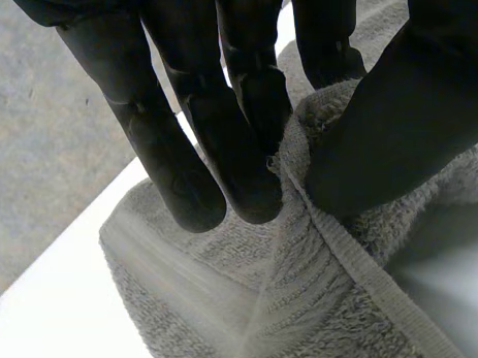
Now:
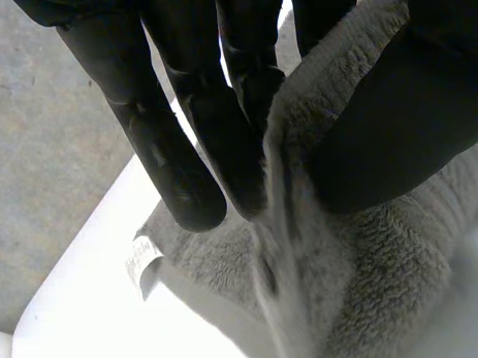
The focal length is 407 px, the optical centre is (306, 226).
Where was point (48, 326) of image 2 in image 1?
[3, 335]
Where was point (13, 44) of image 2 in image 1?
[17, 57]
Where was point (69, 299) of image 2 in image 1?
[30, 311]
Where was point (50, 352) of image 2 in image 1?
out of view
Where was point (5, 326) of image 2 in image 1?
out of view
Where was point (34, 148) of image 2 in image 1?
[21, 156]
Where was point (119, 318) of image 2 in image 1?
[74, 340]
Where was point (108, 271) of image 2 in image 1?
[73, 289]
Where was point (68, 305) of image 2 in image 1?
[28, 317]
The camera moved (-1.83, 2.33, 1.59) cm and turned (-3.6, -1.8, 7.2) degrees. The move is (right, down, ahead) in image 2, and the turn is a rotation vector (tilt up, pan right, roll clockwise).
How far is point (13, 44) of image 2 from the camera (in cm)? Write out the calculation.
Same point in image 1: (17, 57)
Lens distortion: small
With the camera's turn undone = (17, 57) rotated by (3.6, 1.8, -7.2) degrees = (8, 68)
Parallax in y = 68 - 44 = 24 px
Pixels from centre = 68 - 226 = -158 px
Depth = (focal length * move down - pixels from centre * move ahead) / parallax = (407 * 2.33 - (-158) * 1.59) / 24 = (948.31 - (-251.22)) / 24 = 1199.53 / 24 = 50.0 cm
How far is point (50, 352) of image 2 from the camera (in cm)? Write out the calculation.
Same point in image 1: out of view, so can't triangulate
Depth by eye: about 44.1 cm
